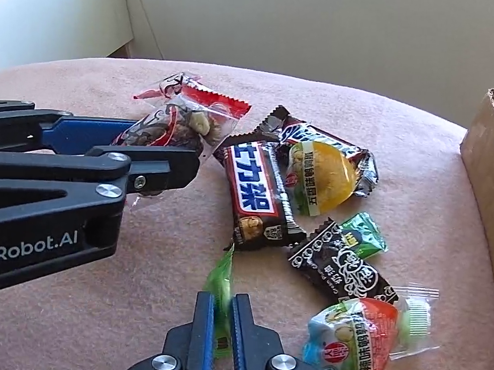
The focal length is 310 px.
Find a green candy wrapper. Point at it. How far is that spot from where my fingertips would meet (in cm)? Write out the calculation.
Where the fingertips would meet: pixel (220, 309), depth ≈ 12.9 cm
Green candy wrapper: pixel (217, 284), depth ≈ 12.0 cm
Ahead = object depth - fingertip depth = 12.0 - 12.9 = -0.9 cm
Right of the fingertips ≈ -0.1 cm
Down from the fingertips ≈ -1.3 cm
Straight-line distance = sqrt(ahead^2 + right^2 + down^2) = sqrt((-0.9)^2 + (-0.1)^2 + (-1.3)^2) = 1.6 cm
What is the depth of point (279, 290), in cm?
13.5
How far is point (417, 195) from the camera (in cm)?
16.1
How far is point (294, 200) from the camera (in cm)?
16.0
